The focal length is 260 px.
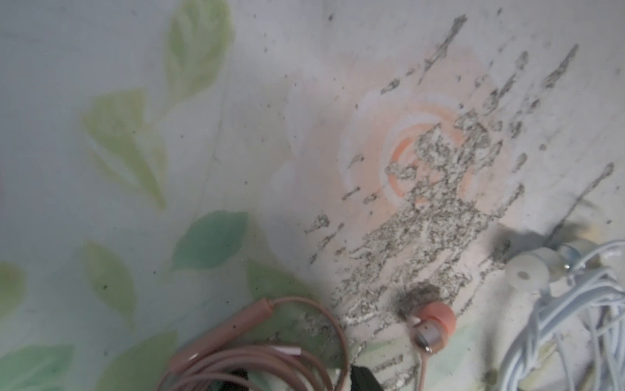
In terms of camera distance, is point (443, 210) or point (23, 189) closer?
point (23, 189)

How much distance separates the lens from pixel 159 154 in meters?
0.076

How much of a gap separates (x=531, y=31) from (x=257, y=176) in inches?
3.96

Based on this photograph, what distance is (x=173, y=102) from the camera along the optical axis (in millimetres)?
75

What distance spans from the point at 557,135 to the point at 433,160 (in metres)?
0.050

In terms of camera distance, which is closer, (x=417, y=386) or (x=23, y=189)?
(x=23, y=189)

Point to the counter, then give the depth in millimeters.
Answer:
(52, 91), 68 millimeters

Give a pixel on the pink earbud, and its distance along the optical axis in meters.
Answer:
[436,325], 0.093 meters

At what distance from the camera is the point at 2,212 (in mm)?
68

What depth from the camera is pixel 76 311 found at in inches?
2.94

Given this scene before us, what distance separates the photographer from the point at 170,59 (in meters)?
0.074

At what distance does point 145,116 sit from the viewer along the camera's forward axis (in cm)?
7.4

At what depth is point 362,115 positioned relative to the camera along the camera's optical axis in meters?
0.088

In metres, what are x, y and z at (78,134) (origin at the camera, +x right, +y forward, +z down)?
(-0.064, 0.071, -0.016)

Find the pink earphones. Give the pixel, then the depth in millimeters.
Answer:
[248, 362], 83 millimeters

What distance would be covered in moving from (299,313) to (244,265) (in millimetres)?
26

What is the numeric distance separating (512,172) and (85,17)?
139 mm

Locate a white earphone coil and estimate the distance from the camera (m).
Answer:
(568, 337), 0.119 m

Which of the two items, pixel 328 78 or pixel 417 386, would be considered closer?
pixel 328 78

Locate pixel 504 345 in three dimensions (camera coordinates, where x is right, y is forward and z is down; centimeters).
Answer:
(8.2, 11.2, 6.0)

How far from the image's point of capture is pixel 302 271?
89 millimetres
